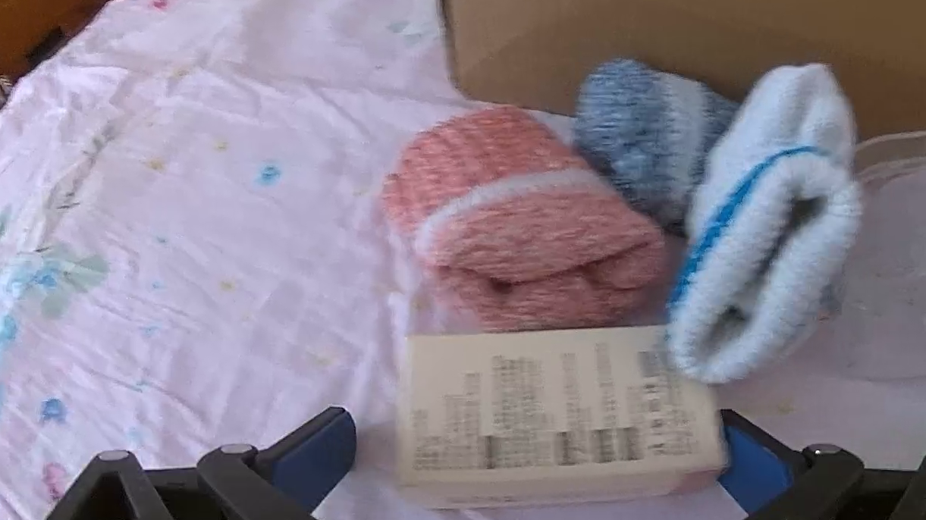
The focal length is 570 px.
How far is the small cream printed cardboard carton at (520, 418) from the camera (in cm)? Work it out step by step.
True size: about 7.8 cm
Edges: (396, 423), (717, 411)
Size in the image = sqrt((717 - 396)^2 + (423 - 411)^2) = 321 px
Distance = focal length * true size / size in the image = 570 * 7.8 / 321 = 13.9 cm
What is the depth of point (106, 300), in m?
0.173
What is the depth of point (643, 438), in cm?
12.8
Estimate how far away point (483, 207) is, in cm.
14.8
